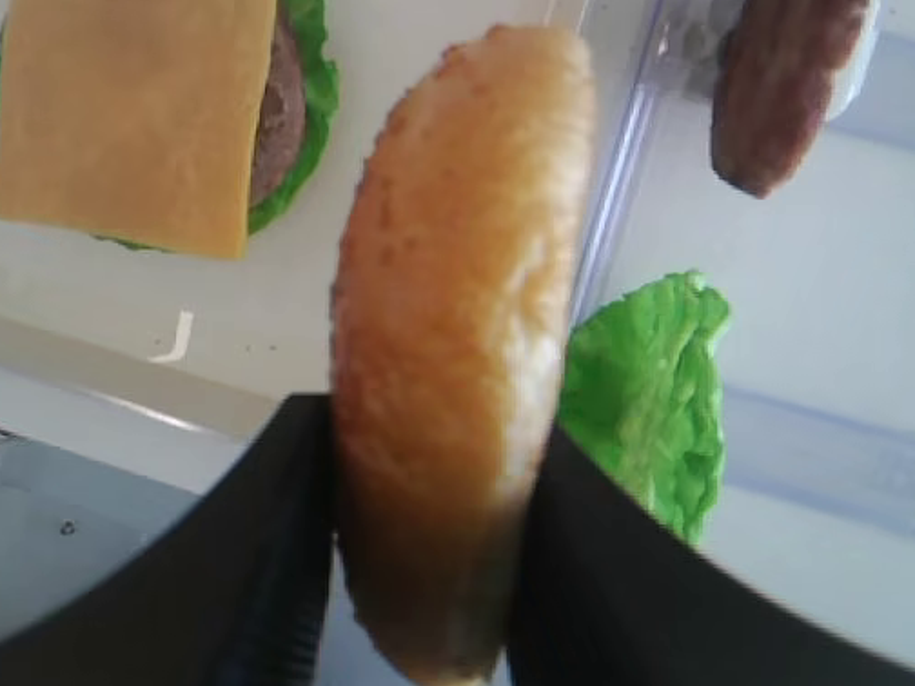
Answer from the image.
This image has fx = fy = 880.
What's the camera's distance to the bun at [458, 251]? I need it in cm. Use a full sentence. From where the picture was taken, the bun at [458, 251] is about 8.9 centimetres away.
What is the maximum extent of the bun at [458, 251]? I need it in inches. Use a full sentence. The true length of the bun at [458, 251], not its pixel size, is 3.1 inches.
